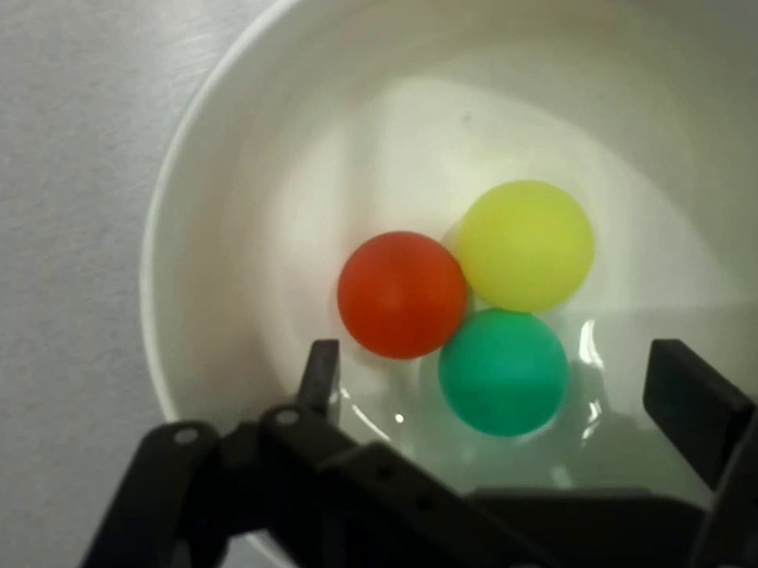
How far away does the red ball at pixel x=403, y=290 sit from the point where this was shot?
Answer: Somewhere near 16.8cm.
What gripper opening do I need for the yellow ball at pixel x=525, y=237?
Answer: About 3.9cm across.
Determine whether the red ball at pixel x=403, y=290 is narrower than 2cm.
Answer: no
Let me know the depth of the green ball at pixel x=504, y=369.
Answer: Approximately 17.1cm.
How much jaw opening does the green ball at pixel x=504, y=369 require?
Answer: I'd estimate 3.8cm.
